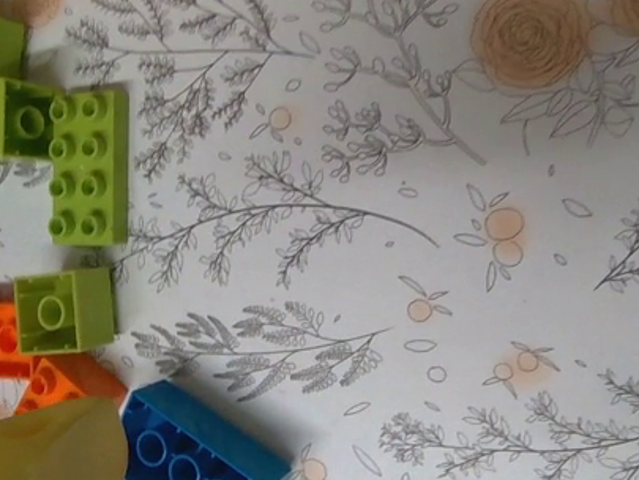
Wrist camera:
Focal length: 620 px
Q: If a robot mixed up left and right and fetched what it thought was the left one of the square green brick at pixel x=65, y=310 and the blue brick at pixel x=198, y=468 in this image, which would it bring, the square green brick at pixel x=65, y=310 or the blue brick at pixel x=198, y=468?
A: the blue brick
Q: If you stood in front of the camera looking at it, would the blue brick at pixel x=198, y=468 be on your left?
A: no
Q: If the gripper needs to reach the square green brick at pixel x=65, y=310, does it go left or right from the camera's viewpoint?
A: left
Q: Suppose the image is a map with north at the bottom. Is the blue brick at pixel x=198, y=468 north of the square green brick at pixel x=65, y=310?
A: yes
